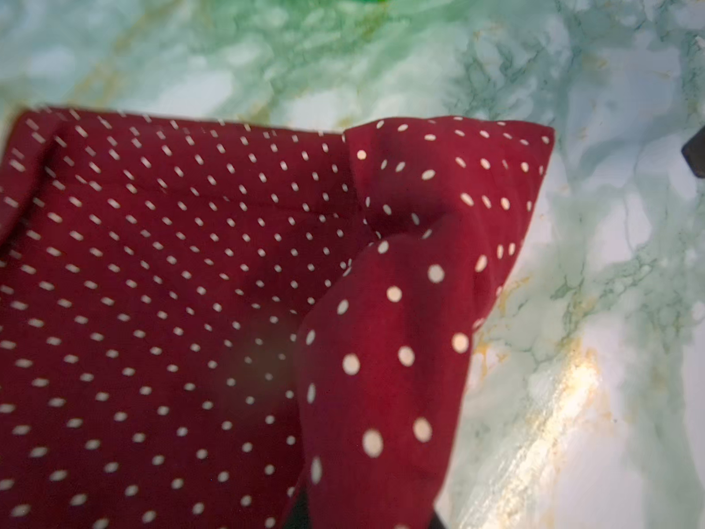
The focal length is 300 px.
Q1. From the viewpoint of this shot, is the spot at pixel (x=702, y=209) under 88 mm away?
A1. no

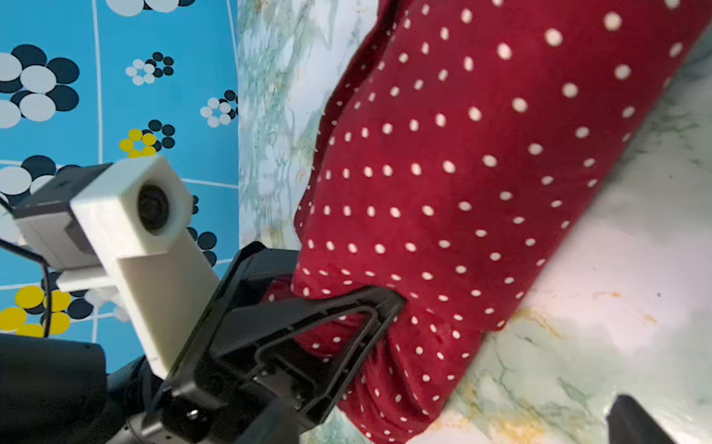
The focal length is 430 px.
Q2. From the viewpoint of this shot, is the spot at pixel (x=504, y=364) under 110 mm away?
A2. no

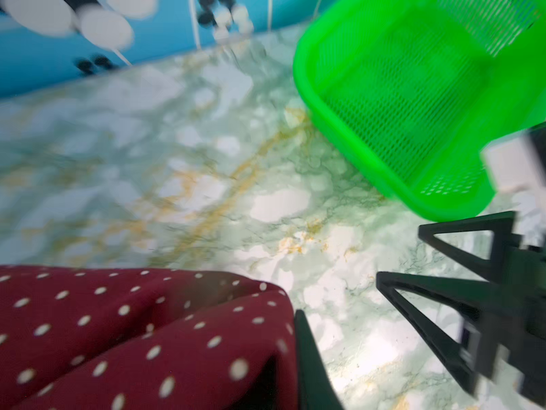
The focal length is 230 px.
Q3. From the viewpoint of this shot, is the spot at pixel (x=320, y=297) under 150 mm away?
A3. no

